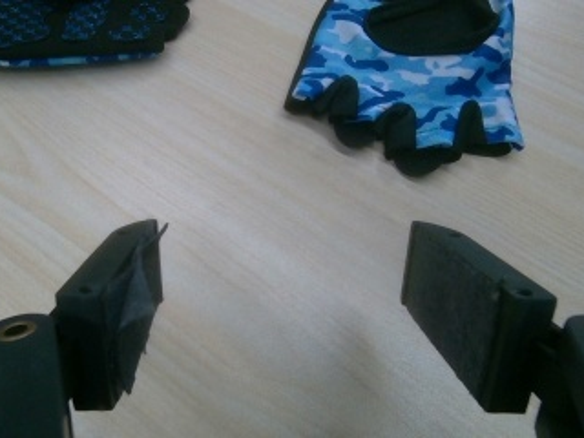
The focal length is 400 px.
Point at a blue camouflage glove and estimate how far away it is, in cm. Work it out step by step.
Pixel: (417, 83)
Edges: (291, 87), (510, 87)
Apparent span = 510 − 291 = 219 px
Actual span ≈ 9.0 cm
Depth = focal length × actual span / apparent span = 400 × 9.0 / 219 = 16.4 cm
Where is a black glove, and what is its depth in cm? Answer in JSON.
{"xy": [42, 28], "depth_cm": 17.8}
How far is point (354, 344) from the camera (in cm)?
12.4
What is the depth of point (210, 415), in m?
0.115
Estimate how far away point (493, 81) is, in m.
0.162
